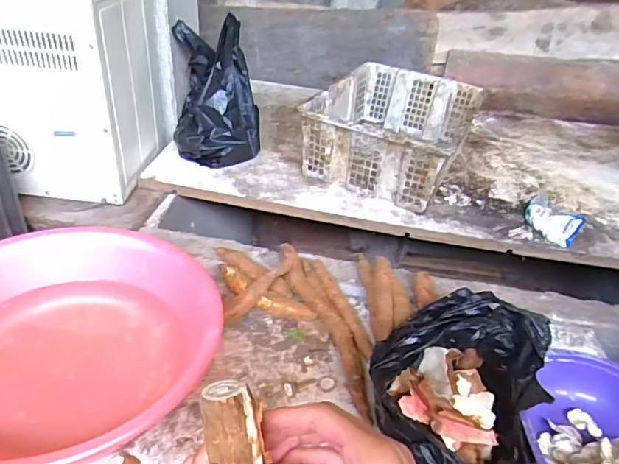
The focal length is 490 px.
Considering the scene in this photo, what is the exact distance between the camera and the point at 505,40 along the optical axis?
4.988 ft

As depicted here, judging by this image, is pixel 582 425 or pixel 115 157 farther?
pixel 115 157

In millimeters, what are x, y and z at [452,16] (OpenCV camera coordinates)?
(432, -650, 1498)

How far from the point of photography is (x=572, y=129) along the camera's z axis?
1.568 m

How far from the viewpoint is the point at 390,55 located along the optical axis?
151.9 cm

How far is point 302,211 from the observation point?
1028 millimetres

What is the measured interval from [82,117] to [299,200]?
447 millimetres

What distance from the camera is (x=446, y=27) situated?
4.946 feet

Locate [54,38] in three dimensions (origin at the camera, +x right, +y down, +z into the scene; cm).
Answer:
(-42.5, -32.3, 81.5)

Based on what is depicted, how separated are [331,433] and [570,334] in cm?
72.3

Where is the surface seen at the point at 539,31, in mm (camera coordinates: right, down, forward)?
(679, -594, 1472)

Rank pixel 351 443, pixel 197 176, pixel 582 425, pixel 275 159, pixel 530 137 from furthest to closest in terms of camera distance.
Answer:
1. pixel 530 137
2. pixel 275 159
3. pixel 197 176
4. pixel 582 425
5. pixel 351 443

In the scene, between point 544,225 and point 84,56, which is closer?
point 84,56

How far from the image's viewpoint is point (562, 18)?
1.431m

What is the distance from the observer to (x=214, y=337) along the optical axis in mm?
606

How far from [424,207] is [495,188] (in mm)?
261

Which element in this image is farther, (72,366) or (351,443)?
(72,366)

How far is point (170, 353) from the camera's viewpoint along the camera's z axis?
697 millimetres

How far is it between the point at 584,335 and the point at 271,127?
915 mm

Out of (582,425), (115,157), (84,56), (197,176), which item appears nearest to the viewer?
(582,425)

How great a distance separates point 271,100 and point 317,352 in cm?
98.2

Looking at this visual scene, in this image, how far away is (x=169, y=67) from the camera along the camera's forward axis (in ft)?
3.813

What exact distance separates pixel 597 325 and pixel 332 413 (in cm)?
74.4
